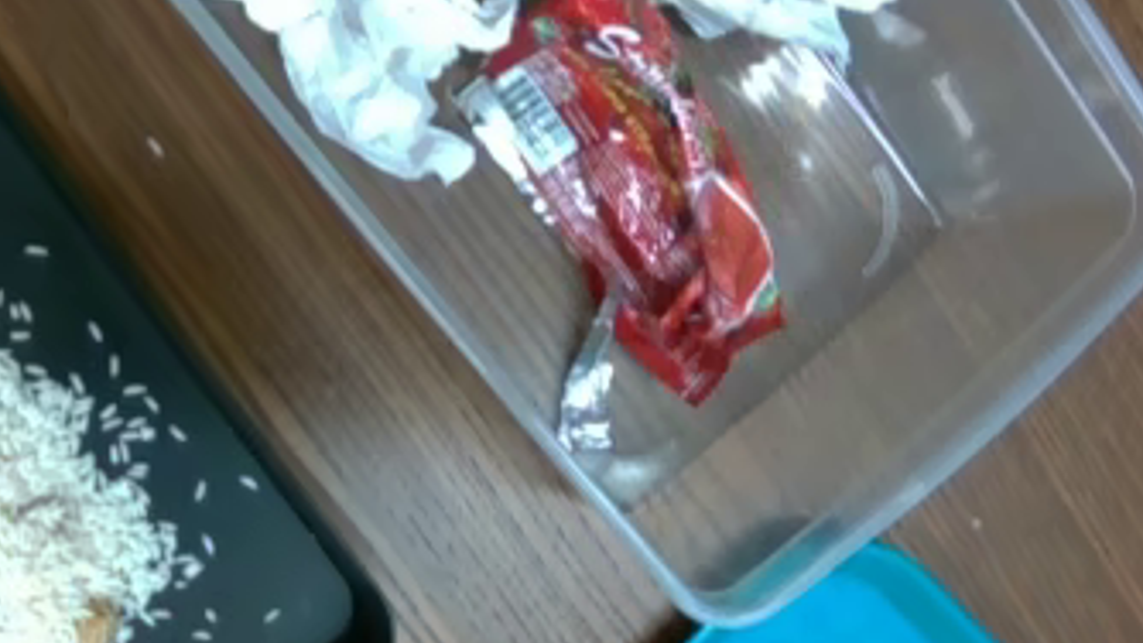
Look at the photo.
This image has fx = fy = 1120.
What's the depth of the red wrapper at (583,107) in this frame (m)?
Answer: 0.346 m
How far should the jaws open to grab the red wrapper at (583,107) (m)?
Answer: 0.061 m
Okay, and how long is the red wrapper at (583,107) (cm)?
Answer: 12.5 cm
